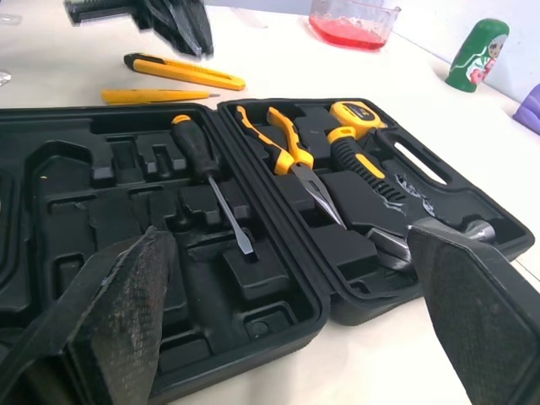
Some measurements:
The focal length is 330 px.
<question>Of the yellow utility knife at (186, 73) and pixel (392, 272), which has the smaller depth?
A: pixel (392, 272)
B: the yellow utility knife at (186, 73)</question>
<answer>A</answer>
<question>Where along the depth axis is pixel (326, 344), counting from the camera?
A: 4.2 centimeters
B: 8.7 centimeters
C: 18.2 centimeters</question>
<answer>C</answer>
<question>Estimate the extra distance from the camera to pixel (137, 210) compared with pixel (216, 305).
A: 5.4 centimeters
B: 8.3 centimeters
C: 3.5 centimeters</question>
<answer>C</answer>
